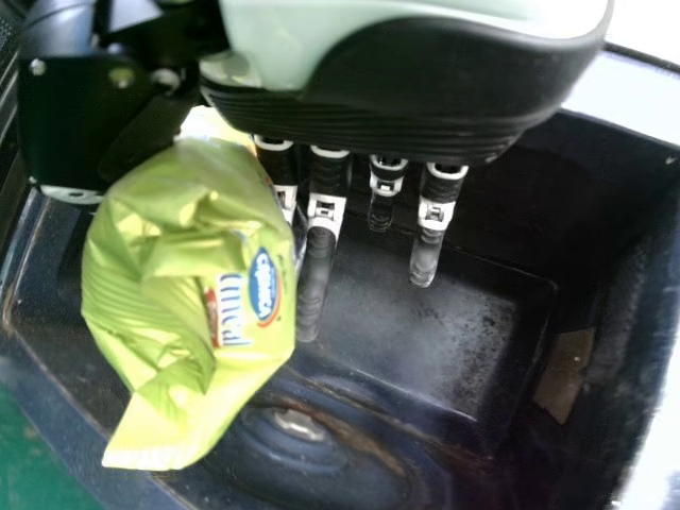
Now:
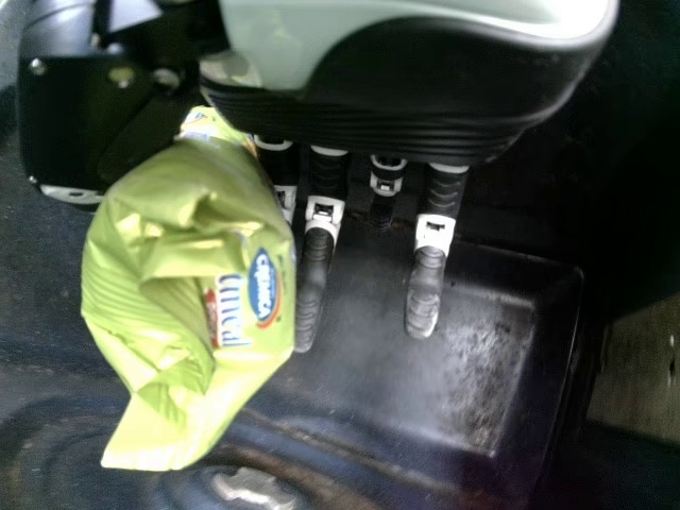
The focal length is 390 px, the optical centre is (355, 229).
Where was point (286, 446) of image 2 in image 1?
[315, 398]
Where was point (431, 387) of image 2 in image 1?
[429, 361]
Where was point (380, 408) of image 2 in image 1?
[388, 374]
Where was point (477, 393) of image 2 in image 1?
[463, 370]
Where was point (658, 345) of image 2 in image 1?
[571, 358]
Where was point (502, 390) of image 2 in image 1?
[483, 370]
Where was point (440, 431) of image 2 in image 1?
[432, 396]
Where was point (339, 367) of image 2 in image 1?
[359, 339]
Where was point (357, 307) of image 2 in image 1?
[377, 293]
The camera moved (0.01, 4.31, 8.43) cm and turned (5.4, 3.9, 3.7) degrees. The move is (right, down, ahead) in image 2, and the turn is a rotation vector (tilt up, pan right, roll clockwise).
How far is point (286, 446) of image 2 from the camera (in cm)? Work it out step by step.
In image 1: (315, 398)
Lens distortion: too large to triangulate
Depth by eye ≈ 25.3 cm
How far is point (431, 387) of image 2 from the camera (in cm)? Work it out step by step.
In image 1: (429, 361)
Lens distortion: too large to triangulate
Depth by eye ≈ 30.0 cm
